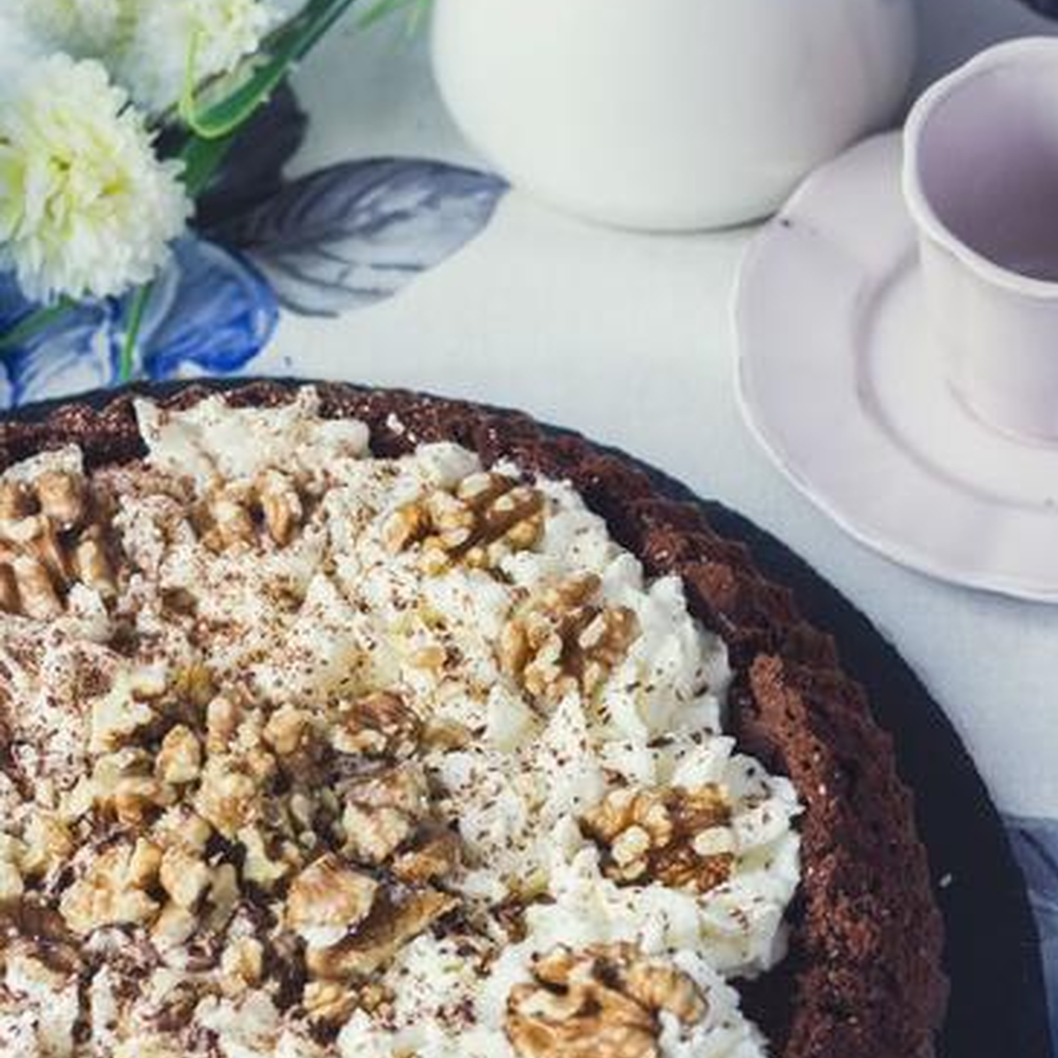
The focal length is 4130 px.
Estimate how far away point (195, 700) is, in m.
0.699
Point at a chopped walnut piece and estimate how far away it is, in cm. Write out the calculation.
Pixel: (598, 1013)
Endpoints: (505, 1024), (702, 1001)
Size in the image = sqrt((702 - 505)^2 + (1024 - 1001)^2) = 198 px
Real size: about 3.1 cm
Depth = focal length * real size / size in the image = 4130 * 3.1 / 198 = 64.7 cm
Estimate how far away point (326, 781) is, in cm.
68.9
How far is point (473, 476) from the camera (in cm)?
71.6
